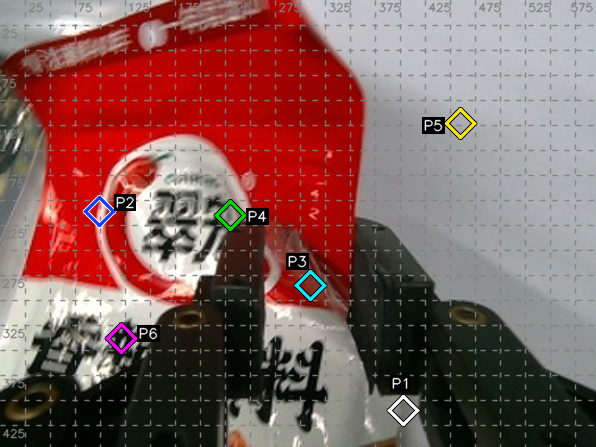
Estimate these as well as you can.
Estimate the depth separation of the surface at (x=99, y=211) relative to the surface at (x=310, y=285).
My estimate is 1.6 inches.
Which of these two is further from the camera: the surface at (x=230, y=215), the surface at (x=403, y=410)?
It's the surface at (x=230, y=215).
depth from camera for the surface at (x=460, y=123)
Close to 5.9 inches.
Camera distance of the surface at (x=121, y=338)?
Looks like 5.4 inches.
